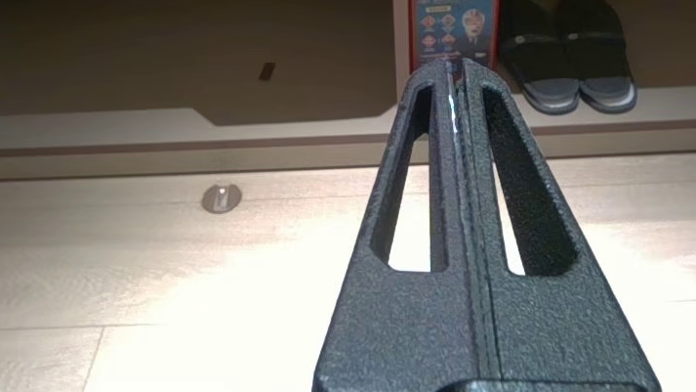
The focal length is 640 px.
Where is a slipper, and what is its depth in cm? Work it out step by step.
Pixel: (533, 56)
Edges: (507, 67), (561, 43)
Size in pixels = √((561 - 507)² + (67 - 43)²) = 59 px
Actual size ≈ 9.5 cm
Depth = focal length · actual size / size in pixels = 640 · 9.5 / 59 = 103.1 cm
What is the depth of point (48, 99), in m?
1.011
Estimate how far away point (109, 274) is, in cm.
86.2
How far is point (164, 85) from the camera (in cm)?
102.3
